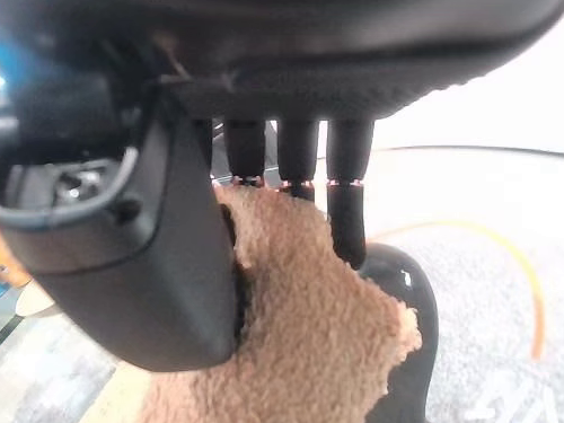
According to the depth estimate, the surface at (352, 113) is 7.7 cm from the camera.
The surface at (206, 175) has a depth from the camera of 7.5 cm.
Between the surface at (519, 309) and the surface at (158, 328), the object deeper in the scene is the surface at (519, 309).
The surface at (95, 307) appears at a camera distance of 6.9 cm.
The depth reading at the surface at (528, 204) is 20.1 cm.
